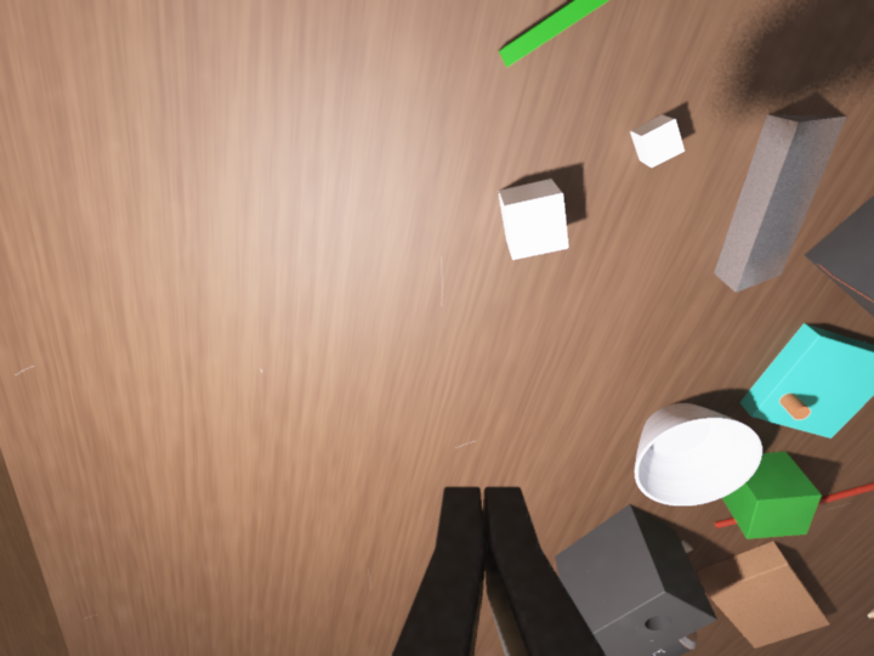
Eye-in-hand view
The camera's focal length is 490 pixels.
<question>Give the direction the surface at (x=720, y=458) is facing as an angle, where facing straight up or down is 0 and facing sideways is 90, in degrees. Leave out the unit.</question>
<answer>63</answer>
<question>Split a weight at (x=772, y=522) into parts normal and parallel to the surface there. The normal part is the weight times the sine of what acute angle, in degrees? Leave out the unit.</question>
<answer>90</answer>
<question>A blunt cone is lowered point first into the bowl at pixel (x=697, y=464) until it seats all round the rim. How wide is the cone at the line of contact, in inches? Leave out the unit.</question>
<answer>3.3</answer>
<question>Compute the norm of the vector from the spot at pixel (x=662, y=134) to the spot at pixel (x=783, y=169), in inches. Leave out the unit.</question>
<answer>2.6</answer>
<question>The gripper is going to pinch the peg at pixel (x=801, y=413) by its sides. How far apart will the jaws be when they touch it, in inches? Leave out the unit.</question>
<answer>0.4</answer>
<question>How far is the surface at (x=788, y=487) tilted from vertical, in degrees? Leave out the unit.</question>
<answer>0</answer>
